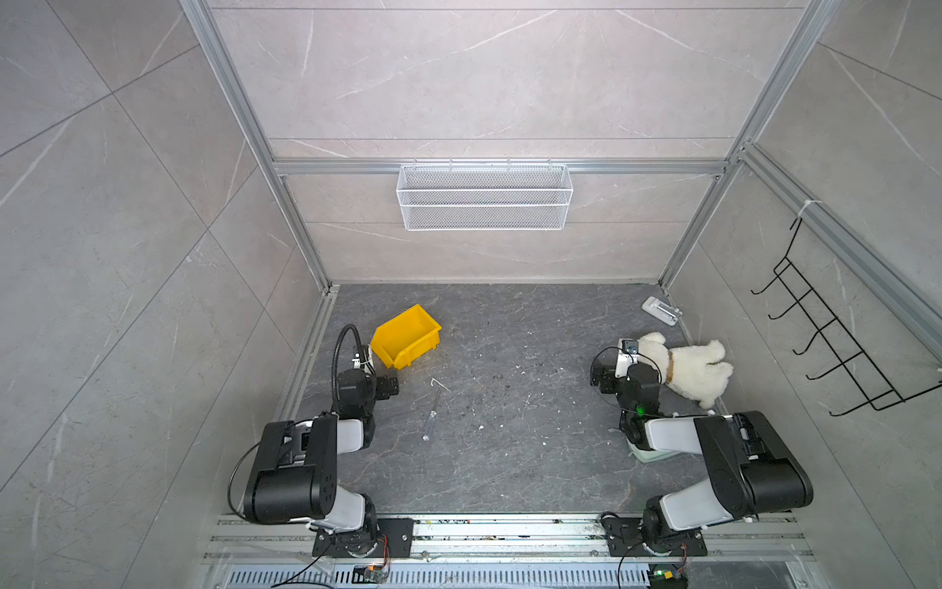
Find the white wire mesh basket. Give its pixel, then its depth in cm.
(451, 200), 102.9 cm
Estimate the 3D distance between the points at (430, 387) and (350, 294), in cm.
46.5
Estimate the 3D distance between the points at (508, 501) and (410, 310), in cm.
56.8
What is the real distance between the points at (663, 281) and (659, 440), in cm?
76.1
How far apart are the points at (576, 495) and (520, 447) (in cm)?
15.9
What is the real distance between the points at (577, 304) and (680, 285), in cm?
37.2
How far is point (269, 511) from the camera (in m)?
0.435
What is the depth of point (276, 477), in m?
0.451
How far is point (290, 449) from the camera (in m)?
0.509
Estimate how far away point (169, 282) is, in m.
0.646
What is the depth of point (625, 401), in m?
0.780
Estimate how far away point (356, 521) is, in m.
0.626
